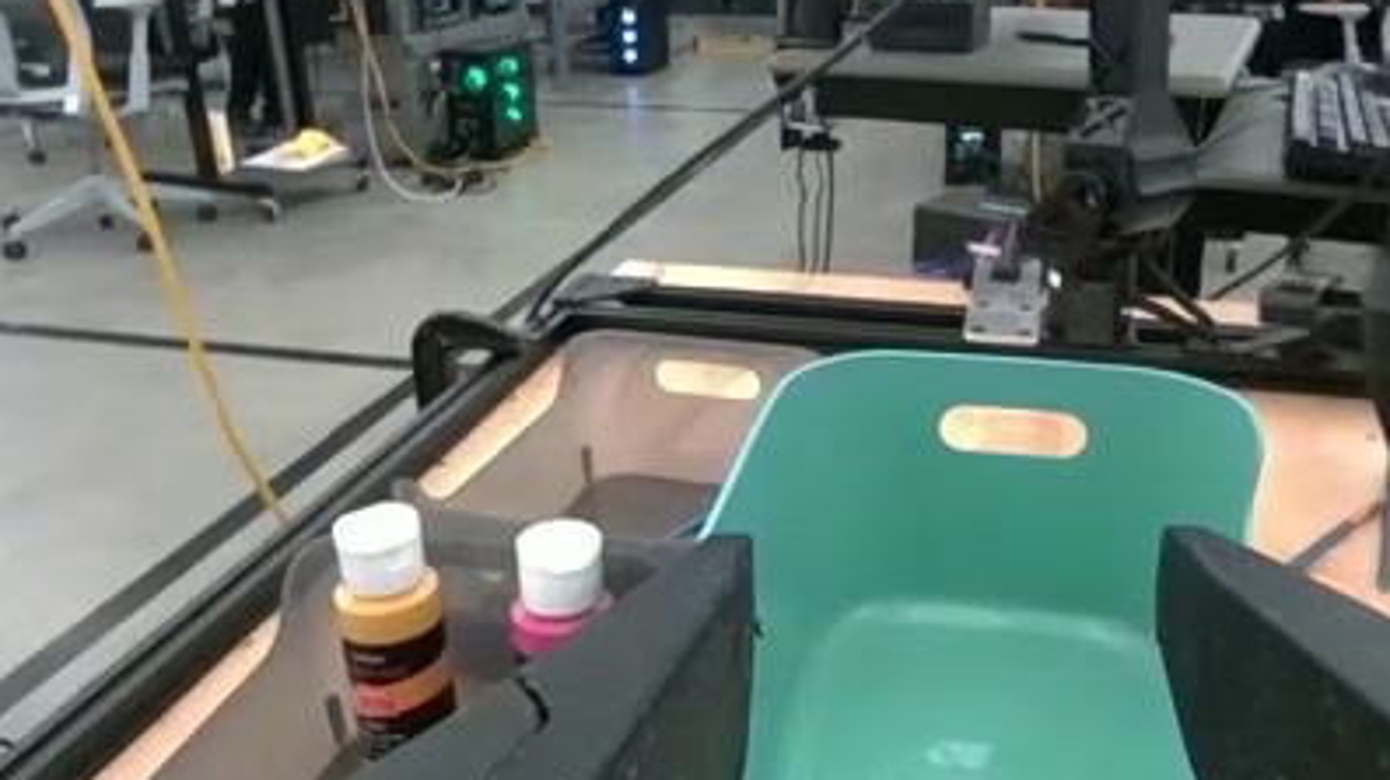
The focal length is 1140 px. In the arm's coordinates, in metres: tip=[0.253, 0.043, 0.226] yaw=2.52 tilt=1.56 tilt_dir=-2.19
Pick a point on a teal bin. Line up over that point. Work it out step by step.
Teal bin: at (992, 606)
Where the gripper would land: below the image
Gap right in the image ≈ 0.055 m
Gap up in the image ≈ 0.340 m
Image right, in the arm's axes = (cos(yaw), sin(yaw)) = (cos(2.52), sin(2.52)) = (-0.813, 0.582)
Image up, in the arm's axes = (-sin(yaw), cos(yaw)) = (-0.582, -0.813)
Move = gap right × image right + gap up × image up = 0.055 × (-0.813, 0.582) + 0.340 × (-0.582, -0.813) = (-0.243, -0.244) m
Goal = tip + move = (0.253, 0.043) + (-0.243, -0.244) = (0.010, -0.201) m
Distance to move = √((-0.243)² + (-0.244)²) = 0.344 m
Already lined up (within 0.02 m)? 0.344 ≥ 0.02, so no
